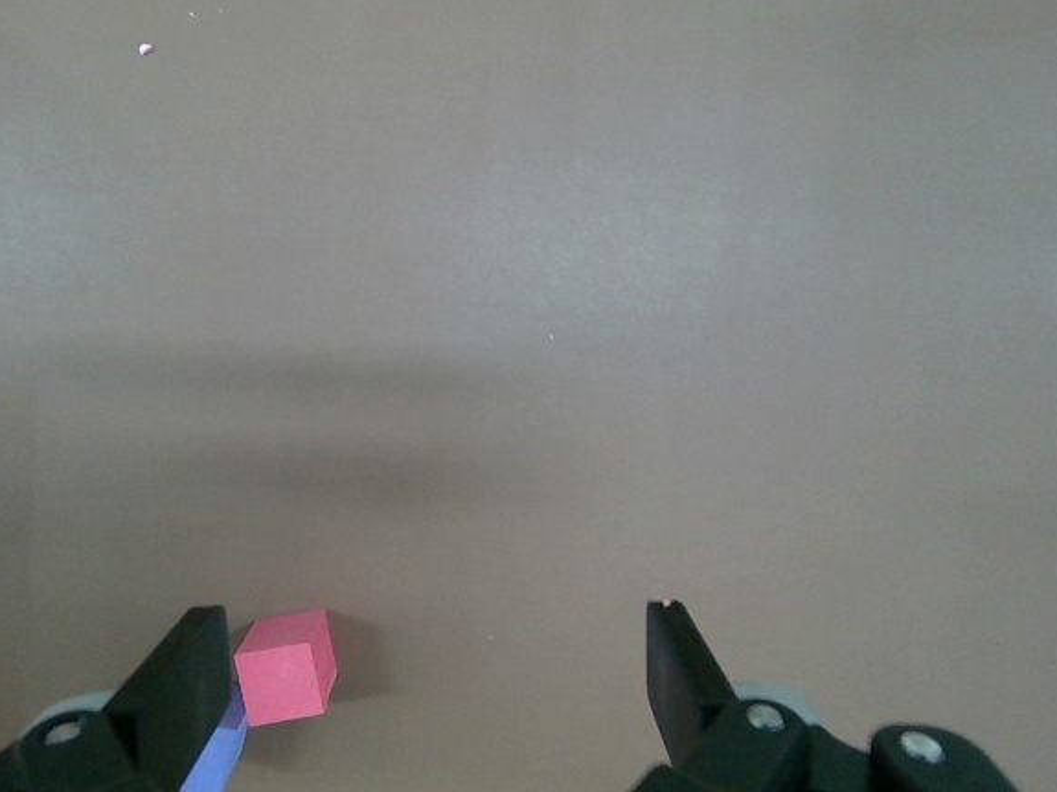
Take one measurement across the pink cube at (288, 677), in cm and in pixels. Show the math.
Real size: about 8.0 cm
Edge pixels: (277, 616), (295, 717)
Size in the image = sqrt((295 - 277)^2 + (717 - 616)^2) = 103 px
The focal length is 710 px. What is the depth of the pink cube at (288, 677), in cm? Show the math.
Depth = focal length * real size / size in the image = 710 * 8.0 / 103 = 55.1 cm
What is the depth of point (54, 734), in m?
0.101
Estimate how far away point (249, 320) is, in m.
0.576
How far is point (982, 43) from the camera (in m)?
0.555
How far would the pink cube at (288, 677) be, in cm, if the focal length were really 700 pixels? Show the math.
Depth = focal length * real size / size in the image = 700 * 8.0 / 103 = 54.4 cm
